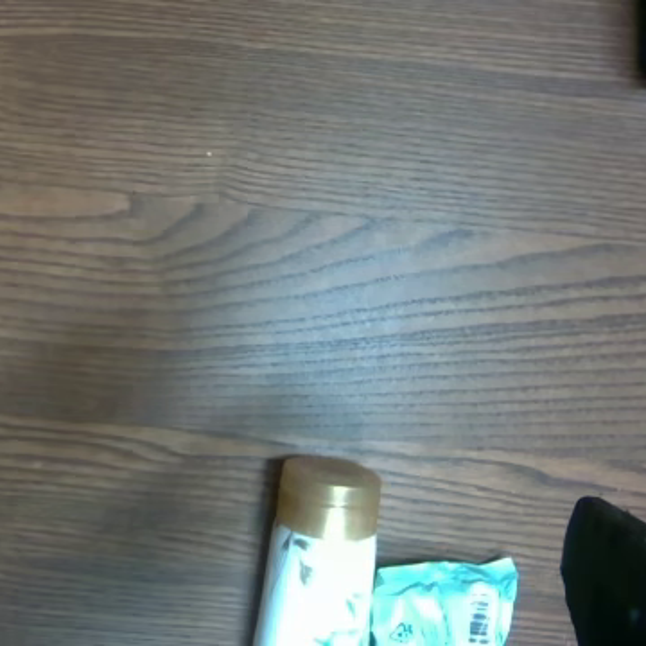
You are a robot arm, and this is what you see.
fingertip distance (the gold cap): 0.174m
